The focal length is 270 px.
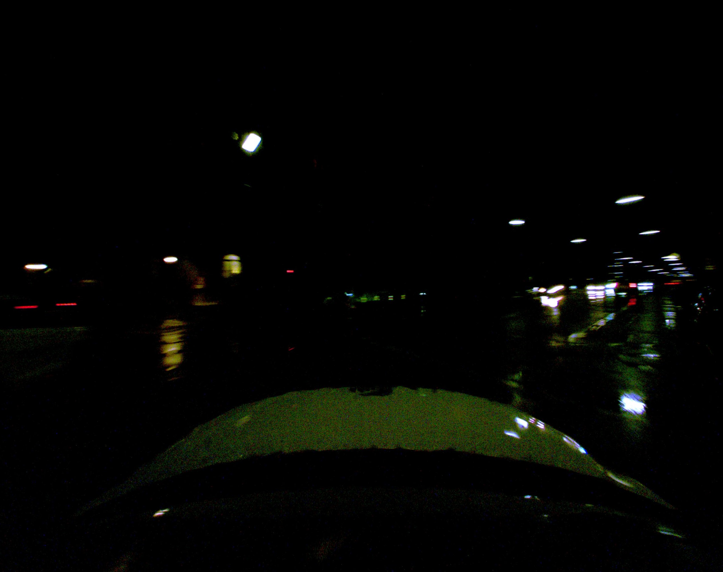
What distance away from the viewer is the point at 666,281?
2141 centimetres

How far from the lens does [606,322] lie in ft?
33.7

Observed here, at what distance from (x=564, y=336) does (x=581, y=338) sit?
1.32ft

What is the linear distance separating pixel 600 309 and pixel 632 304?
27921 mm

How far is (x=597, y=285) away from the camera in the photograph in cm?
5042

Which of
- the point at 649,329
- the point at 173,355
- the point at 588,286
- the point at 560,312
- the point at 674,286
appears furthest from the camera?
the point at 588,286

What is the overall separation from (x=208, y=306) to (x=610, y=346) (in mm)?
24119

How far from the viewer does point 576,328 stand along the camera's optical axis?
30.1 feet

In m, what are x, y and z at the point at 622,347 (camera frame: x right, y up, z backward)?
(6.26, -1.51, -6.62)

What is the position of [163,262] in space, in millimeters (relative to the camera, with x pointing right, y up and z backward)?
(-17959, 1949, -23930)

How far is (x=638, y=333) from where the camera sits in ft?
27.7

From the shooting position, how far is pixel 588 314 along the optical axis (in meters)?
12.9

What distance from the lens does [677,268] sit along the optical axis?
69.1 feet

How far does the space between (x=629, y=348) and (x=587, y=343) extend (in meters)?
0.79

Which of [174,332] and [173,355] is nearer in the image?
[173,355]

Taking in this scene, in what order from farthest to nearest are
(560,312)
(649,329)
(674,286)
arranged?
(674,286) → (560,312) → (649,329)

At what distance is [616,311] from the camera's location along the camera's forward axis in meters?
14.8

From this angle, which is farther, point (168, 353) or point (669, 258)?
point (669, 258)

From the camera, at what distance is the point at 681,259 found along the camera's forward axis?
2083 centimetres

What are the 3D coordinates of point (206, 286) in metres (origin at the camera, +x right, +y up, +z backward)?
(-13.20, -0.14, -22.28)

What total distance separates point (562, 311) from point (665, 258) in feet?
51.8

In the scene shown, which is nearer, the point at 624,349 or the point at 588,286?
the point at 624,349

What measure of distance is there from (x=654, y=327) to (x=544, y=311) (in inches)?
205
